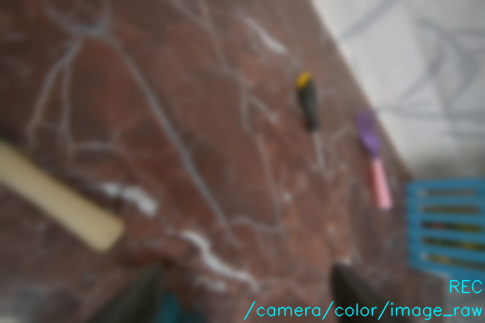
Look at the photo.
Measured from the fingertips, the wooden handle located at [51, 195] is 0.132 m away.
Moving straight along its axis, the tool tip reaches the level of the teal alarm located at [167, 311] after 0.023 m.
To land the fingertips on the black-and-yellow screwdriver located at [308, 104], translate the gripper 0.100 m right, 0.035 m up and 0.250 m forward.
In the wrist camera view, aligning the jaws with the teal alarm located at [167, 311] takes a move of 0.062 m left and 0.075 m down.
